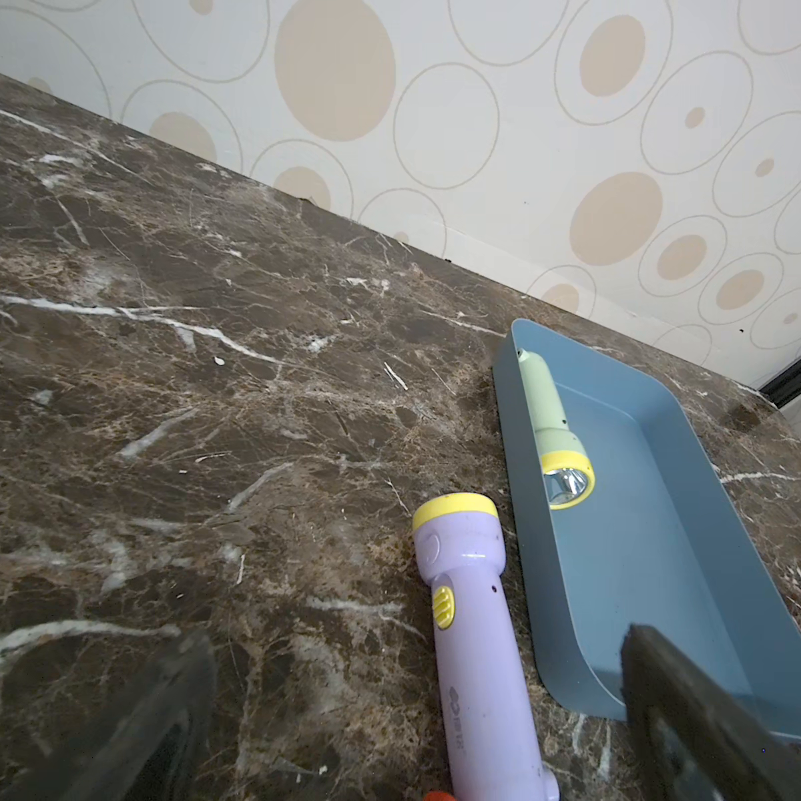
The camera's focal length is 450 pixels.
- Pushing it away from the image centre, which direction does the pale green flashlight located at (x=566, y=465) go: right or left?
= right
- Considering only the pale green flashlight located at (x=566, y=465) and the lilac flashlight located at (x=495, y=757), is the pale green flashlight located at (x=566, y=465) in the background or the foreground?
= the background
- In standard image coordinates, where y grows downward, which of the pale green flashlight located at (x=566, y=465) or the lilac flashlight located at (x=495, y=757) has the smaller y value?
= the pale green flashlight
